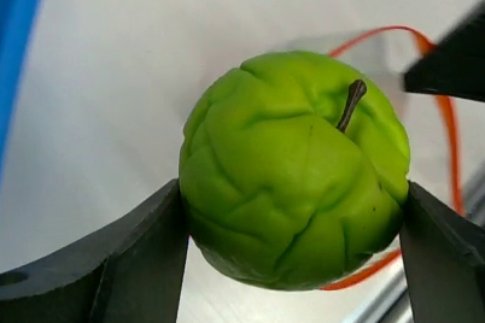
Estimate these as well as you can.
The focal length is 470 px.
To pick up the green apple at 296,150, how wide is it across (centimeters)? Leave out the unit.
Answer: 6.2
